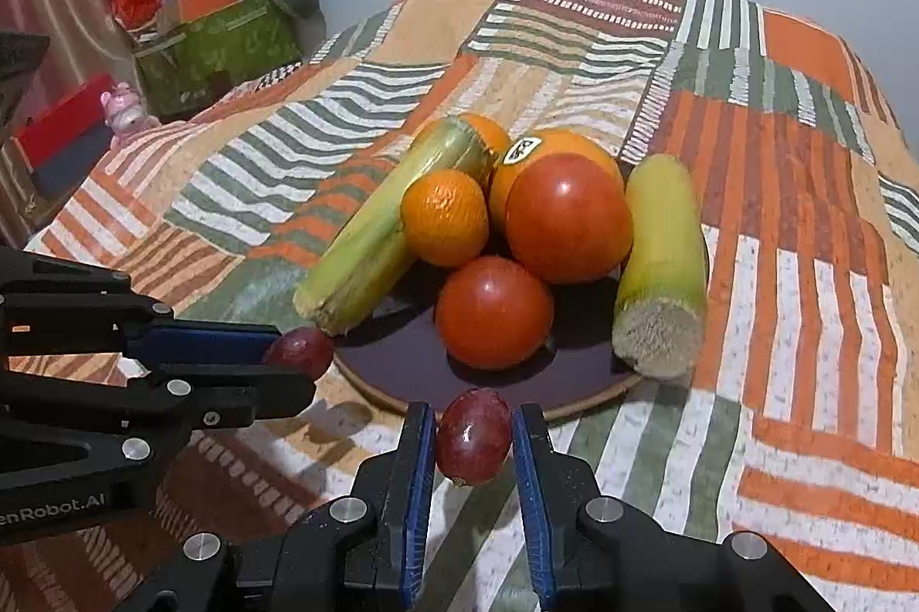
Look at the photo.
> Sorting by position in the frame with the highest in the image listed first, which of the small dark red fruit at (476, 425) or the small orange at (442, 205) comes first?
the small orange
> In pixel coordinates with the origin at the top-left and y increasing downward, which has the smaller y value: the small dark red fruit at (476, 425) or the small orange at (442, 205)?
the small orange
